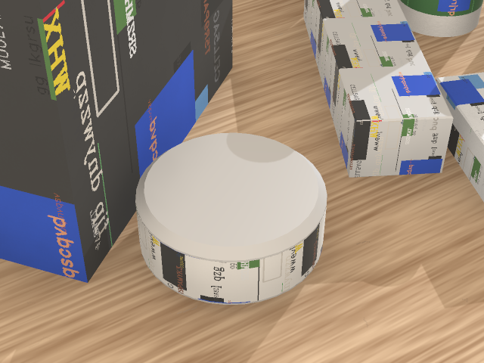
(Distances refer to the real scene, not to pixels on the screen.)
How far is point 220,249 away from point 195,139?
7.3cm

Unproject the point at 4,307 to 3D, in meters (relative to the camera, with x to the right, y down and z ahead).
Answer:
(-0.102, 0.054, 0.354)

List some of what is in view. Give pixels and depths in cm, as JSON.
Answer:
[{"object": "can", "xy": [231, 218], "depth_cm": 34.6}]

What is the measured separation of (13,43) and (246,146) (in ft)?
0.424

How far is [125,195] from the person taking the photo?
0.383 metres

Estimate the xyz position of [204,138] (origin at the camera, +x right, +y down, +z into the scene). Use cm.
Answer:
(-1.8, -2.0, 38.8)

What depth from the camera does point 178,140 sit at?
0.436 meters

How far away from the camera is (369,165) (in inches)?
16.39

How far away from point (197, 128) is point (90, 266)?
12.0 centimetres

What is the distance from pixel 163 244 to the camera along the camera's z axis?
34.1 cm

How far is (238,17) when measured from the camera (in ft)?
1.798

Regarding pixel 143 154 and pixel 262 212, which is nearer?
pixel 262 212

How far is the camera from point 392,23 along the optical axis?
47.0cm

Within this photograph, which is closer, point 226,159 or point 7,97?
point 7,97

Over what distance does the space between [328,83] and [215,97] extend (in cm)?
6.6

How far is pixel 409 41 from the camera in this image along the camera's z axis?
45.4 cm

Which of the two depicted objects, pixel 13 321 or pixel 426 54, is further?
pixel 426 54

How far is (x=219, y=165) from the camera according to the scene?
37.3 centimetres
